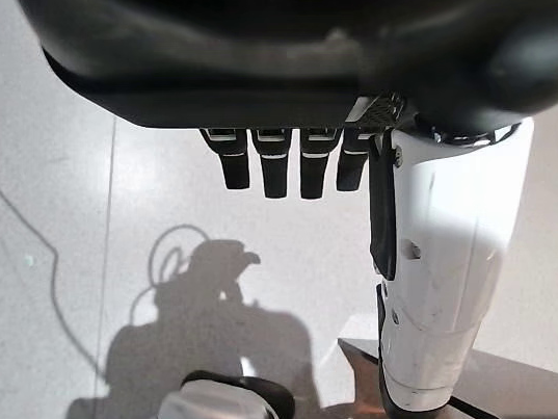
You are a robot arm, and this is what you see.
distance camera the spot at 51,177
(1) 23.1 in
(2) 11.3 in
1

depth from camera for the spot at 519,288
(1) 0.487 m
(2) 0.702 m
2

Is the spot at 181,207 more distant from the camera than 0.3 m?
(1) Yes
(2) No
1

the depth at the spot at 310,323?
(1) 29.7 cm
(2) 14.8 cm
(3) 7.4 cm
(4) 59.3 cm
4

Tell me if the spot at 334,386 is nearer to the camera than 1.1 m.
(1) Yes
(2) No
1

